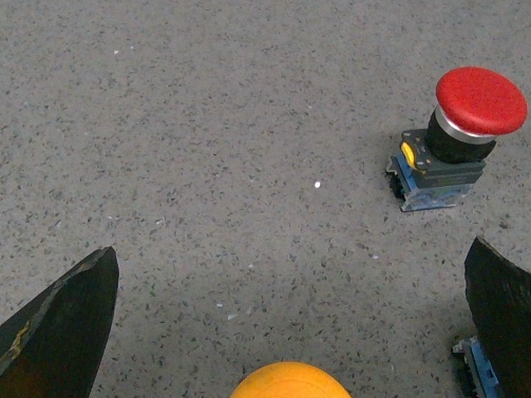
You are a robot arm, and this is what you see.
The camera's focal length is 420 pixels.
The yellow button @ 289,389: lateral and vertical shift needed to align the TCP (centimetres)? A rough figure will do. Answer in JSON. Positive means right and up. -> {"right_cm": 0, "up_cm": -3}
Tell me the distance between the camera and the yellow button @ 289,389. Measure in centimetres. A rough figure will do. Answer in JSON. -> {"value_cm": 11}
